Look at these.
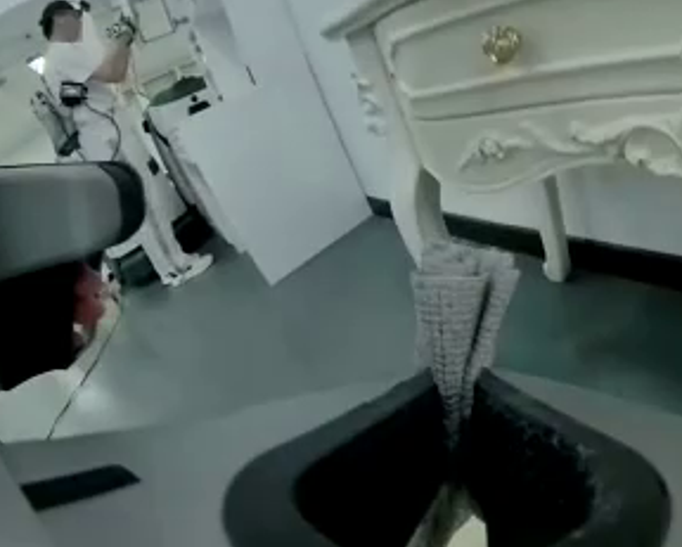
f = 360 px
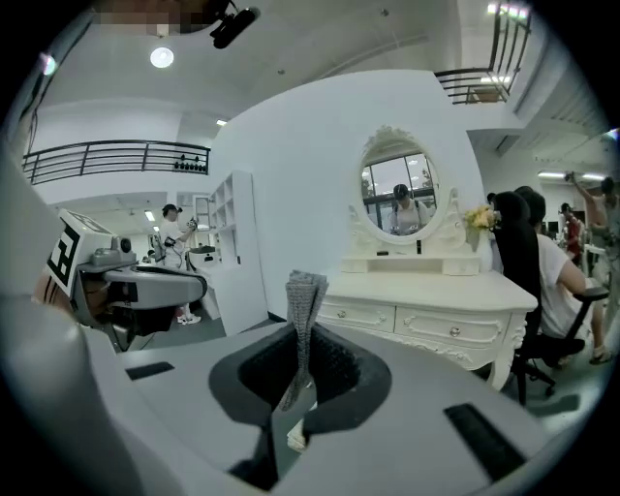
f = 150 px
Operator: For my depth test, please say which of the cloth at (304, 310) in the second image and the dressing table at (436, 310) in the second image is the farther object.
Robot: The dressing table
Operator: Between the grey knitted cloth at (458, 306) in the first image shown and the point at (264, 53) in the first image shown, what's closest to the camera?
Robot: The grey knitted cloth at (458, 306) in the first image shown
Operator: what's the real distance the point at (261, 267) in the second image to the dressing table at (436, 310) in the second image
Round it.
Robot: 168 cm
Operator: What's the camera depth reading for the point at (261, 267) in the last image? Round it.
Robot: 172 cm
